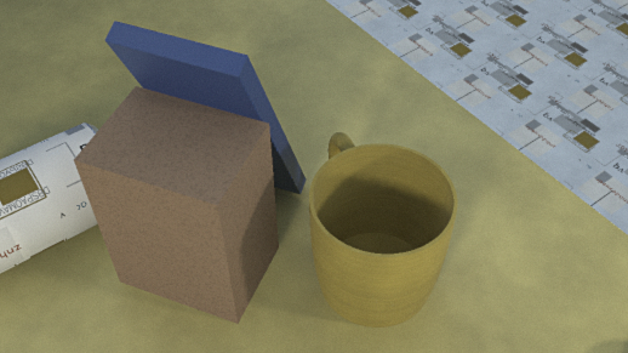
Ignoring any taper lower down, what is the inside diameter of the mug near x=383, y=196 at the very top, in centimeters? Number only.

8.1

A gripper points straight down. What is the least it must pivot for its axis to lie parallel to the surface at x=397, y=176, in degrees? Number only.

1

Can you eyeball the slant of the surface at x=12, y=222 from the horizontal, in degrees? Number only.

56

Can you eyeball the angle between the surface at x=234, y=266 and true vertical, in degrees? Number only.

0

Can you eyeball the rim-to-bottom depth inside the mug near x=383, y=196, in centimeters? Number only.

8.1

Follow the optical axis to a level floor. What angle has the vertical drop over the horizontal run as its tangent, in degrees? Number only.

48

